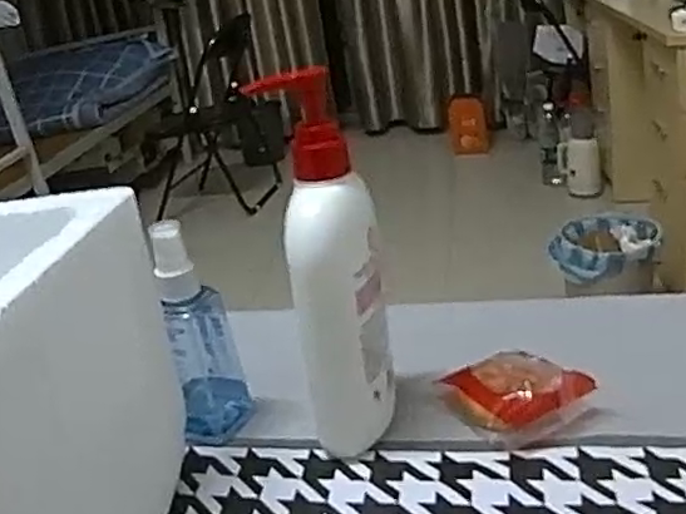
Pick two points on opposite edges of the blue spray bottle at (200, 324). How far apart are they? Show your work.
Actual size ≈ 11.0 cm
Opposite edges: (187, 252), (223, 439)
Size in pixels = sqrt((223 - 187)^2 + (439 - 252)^2) = 190 px
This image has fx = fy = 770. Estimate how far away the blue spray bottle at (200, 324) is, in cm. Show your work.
Depth = focal length * actual size / size in pixels = 770 * 11.0 / 190 = 44.6 cm
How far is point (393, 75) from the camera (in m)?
3.629
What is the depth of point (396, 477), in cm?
38.3
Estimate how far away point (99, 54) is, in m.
3.526
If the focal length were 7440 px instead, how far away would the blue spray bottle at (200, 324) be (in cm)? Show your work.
Depth = focal length * actual size / size in pixels = 7440 * 11.0 / 190 = 430.7 cm
